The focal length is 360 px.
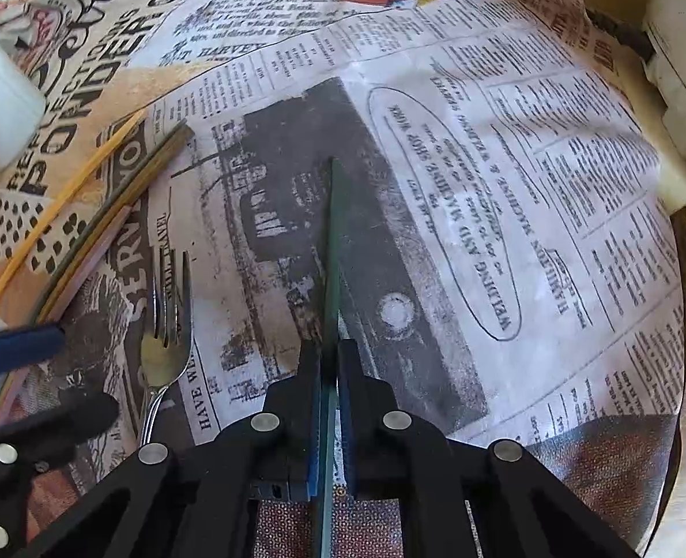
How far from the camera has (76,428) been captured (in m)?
0.085

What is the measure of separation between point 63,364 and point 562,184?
260 mm

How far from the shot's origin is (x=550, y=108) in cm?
15.4

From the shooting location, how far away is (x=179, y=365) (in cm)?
13.1

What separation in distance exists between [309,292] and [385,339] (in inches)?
1.33

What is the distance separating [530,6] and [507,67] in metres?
0.104

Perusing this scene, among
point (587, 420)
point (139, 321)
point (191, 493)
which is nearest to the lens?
point (191, 493)

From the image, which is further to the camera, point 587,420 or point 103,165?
point 103,165

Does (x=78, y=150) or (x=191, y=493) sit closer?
(x=191, y=493)

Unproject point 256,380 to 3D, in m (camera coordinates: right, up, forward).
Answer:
(-0.032, -0.039, 0.128)

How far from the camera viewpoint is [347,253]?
138mm

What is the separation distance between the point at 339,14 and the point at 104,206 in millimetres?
186

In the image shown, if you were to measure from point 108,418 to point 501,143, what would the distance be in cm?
20.0

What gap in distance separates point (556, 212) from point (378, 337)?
0.098 metres

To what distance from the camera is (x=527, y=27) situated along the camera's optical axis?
17.6 cm

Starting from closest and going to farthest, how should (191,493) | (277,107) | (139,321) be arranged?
(191,493), (139,321), (277,107)

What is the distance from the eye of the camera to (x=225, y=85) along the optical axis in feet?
0.570

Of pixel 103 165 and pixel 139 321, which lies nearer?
pixel 139 321

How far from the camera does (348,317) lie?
0.132 m

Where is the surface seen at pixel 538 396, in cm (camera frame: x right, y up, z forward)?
(7.6, -4.6, 11.7)

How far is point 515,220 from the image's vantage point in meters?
0.137

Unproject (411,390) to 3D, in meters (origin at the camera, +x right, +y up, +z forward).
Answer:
(0.025, -0.041, 0.123)

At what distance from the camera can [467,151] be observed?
0.484 ft
